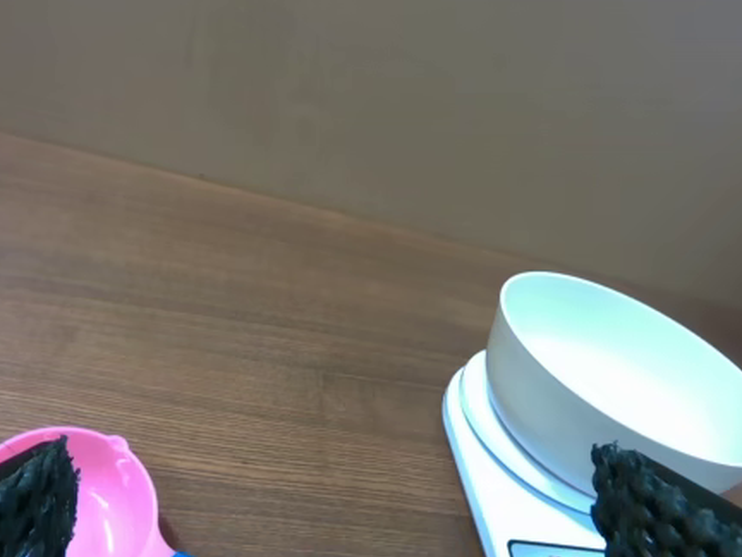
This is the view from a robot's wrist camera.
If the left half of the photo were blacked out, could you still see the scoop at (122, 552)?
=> No
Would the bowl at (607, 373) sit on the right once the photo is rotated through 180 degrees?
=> No
